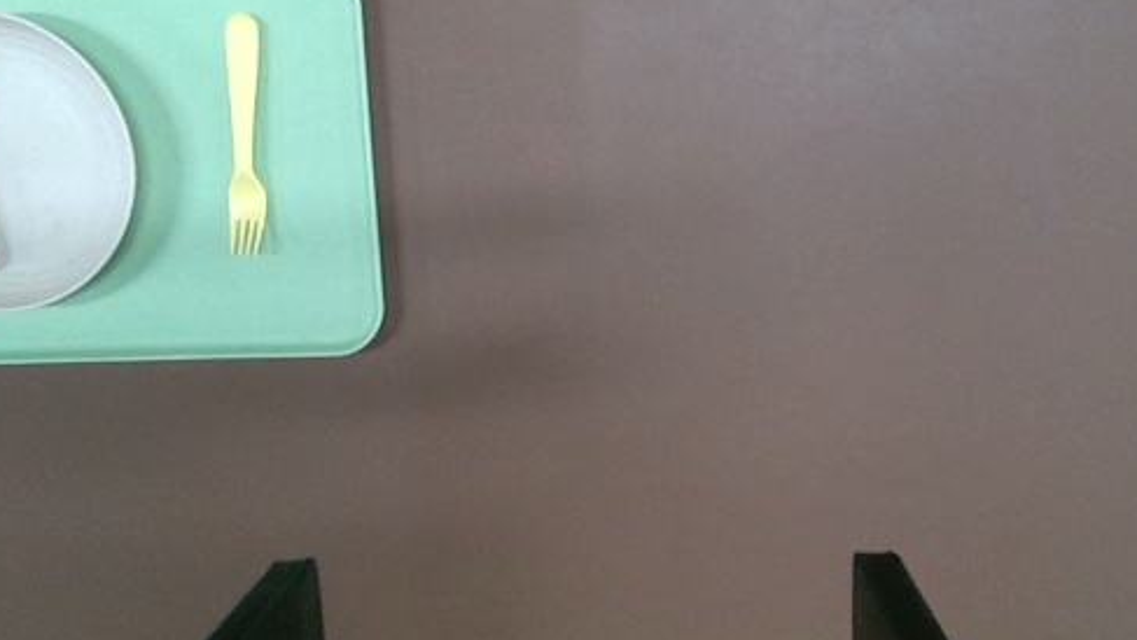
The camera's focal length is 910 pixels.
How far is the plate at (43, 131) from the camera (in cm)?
60.8
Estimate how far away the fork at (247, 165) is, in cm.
60.0
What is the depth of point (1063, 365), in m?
0.61
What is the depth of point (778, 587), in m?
0.64
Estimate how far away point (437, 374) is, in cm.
62.4
